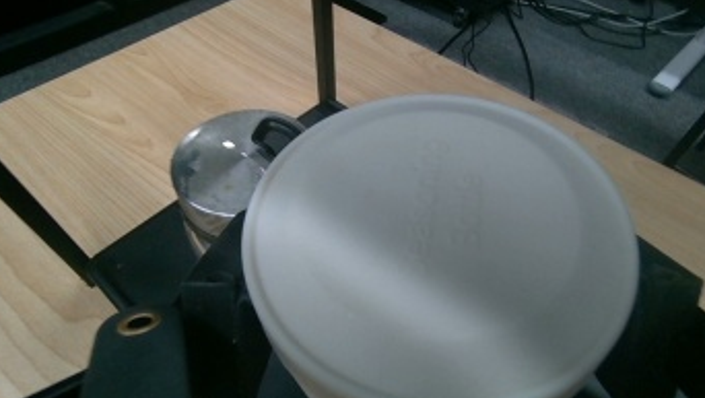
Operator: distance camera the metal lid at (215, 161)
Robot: I'd estimate 15.9 centimeters.
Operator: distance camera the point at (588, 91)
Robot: I'd estimate 150.3 centimeters.
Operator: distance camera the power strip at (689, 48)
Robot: I'd estimate 161.9 centimeters.
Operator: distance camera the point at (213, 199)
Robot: I'd estimate 15.1 centimeters.
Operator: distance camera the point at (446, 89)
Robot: I'd estimate 38.5 centimeters.
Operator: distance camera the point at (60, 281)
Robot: I'd estimate 26.2 centimeters.
